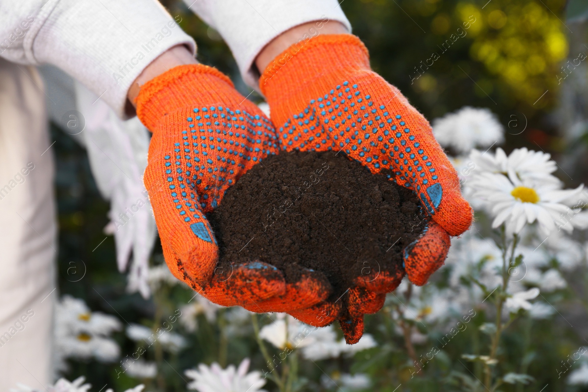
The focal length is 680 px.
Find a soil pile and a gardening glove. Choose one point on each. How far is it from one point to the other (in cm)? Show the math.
Soil pile: pixel (317, 218), depth ≈ 46.2 cm
Gardening glove: pixel (372, 137), depth ≈ 48.3 cm
Difference in the image plane ≈ 6.9 cm
Depth difference = 48.3 − 46.2 = 2.1 cm
Total distance = √(difference in the image plane² + depth difference²) = √(6.9² + 2.1²) = 7.2 cm
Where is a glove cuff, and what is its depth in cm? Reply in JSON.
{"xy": [311, 71], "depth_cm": 51.8}
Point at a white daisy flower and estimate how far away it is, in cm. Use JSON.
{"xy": [523, 202], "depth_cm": 50.0}
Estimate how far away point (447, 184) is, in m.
0.450
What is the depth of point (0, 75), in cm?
57.4
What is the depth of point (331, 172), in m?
0.480
